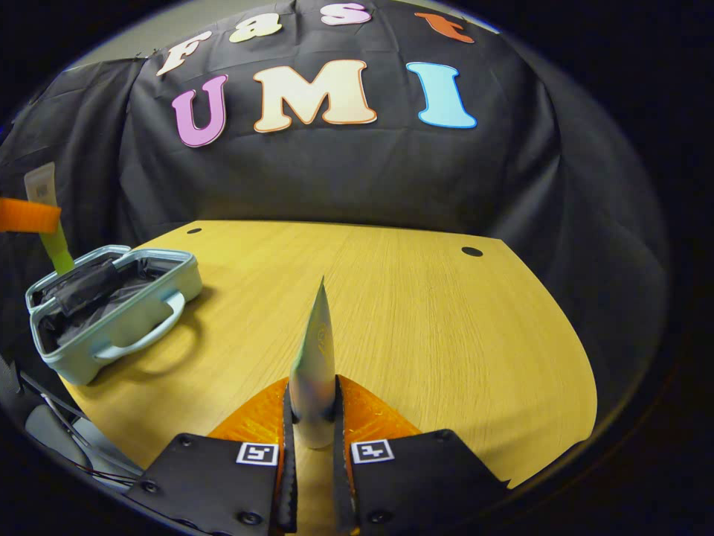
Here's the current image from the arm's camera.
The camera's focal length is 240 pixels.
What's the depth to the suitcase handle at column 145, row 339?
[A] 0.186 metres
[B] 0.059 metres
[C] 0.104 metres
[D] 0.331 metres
[A]
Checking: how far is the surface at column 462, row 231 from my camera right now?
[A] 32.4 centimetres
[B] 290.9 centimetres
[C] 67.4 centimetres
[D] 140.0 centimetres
[C]
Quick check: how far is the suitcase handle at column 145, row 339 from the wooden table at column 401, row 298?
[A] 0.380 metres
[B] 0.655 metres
[A]
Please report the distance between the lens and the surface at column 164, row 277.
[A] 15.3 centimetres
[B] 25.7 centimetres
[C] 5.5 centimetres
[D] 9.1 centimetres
[B]
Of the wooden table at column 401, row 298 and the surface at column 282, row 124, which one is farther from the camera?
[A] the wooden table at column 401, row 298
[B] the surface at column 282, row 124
[B]
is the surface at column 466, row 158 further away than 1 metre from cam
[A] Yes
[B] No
[B]
